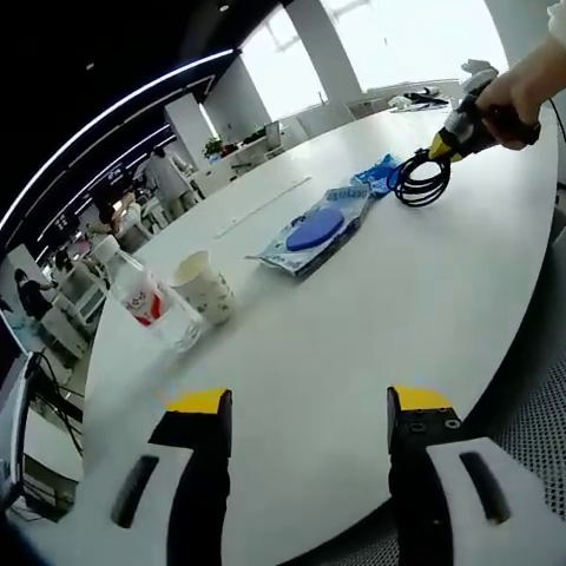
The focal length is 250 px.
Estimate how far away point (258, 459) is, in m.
0.162
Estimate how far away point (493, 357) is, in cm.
14.9
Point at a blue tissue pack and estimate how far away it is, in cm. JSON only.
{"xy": [347, 203], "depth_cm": 40.2}
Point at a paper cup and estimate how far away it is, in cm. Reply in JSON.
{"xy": [201, 285], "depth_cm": 26.5}
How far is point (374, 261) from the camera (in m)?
0.288
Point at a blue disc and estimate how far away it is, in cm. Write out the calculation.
Position in the image: (323, 223)
Opposite edges: (287, 244), (341, 214)
Apparent size = √((341 - 287)² + (244 - 214)²) = 62 px
Real size ≈ 9.7 cm
Depth = focal length · real size / apparent size = 250 · 9.7 / 62 = 39.1 cm
